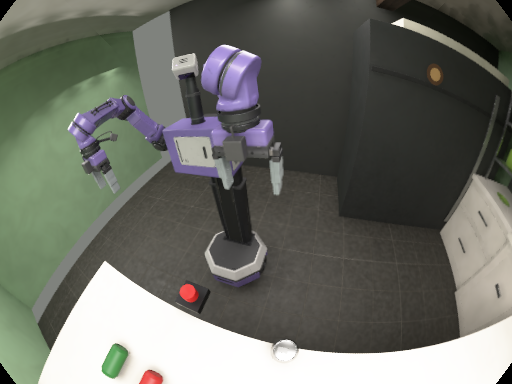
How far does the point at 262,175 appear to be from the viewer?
266.1 centimetres

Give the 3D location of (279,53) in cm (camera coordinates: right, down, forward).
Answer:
(27.2, -160.4, 171.9)

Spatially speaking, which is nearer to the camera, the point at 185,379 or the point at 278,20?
the point at 185,379

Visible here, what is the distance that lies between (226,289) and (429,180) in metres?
2.20

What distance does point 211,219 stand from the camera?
2.05 meters

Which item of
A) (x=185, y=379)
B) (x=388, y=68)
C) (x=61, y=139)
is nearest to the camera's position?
(x=185, y=379)

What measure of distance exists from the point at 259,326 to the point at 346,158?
6.126ft

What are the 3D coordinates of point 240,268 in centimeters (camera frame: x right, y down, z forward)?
(-11.5, 56.8, 129.5)

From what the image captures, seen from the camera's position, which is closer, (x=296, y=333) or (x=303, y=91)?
(x=296, y=333)

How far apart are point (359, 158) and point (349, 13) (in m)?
1.66

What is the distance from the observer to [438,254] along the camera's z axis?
1.28 meters

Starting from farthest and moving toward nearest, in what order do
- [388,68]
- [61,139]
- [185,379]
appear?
[61,139] → [388,68] → [185,379]

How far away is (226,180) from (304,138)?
2191 mm

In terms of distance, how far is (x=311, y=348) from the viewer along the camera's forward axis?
3.128ft

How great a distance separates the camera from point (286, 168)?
2.71 metres

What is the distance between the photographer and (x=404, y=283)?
118.3 cm

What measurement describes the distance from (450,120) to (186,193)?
3151mm

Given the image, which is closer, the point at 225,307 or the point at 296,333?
the point at 296,333

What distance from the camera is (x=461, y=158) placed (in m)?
0.98

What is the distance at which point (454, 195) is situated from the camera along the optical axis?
3.969ft

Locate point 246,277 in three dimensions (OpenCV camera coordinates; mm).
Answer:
(-72, 652, 1310)

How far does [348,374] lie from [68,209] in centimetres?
317.4

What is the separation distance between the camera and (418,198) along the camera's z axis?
4.715 feet
